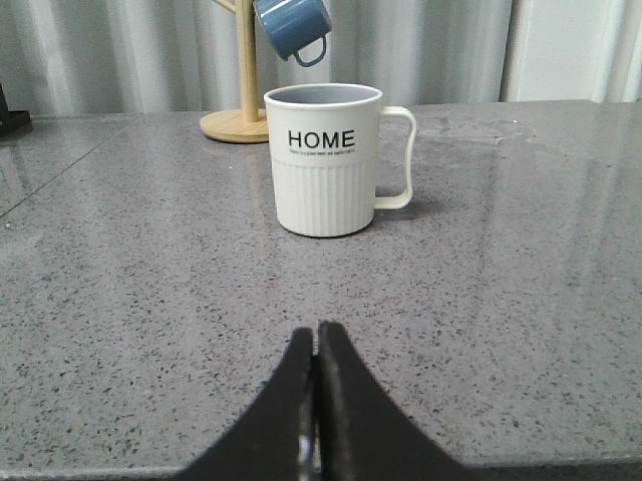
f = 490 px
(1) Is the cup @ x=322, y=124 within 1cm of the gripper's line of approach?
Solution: no
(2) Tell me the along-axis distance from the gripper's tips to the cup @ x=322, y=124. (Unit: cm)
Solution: approx. 20.5cm
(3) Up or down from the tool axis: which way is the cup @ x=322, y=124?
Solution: up
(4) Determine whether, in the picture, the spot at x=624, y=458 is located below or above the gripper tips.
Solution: below
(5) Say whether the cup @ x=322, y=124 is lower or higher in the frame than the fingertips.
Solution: higher
